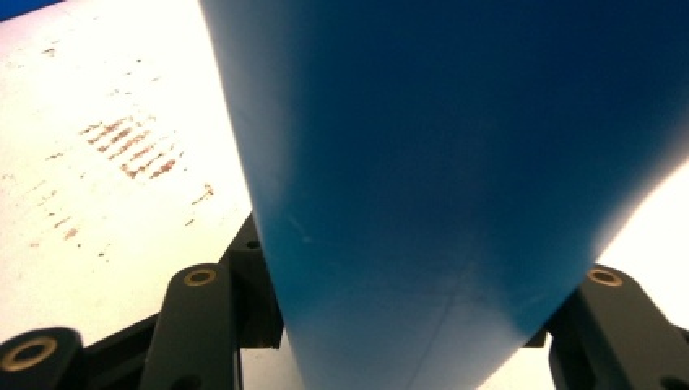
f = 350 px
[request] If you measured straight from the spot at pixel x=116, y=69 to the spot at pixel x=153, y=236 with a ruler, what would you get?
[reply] Somewhere around 16.6 cm.
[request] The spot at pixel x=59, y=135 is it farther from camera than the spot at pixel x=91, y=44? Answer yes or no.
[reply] No
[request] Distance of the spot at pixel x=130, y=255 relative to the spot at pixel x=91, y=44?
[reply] Around 21.9 cm, point to point.
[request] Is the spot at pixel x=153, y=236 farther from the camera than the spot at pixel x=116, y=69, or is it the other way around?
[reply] The spot at pixel x=116, y=69 is further away.
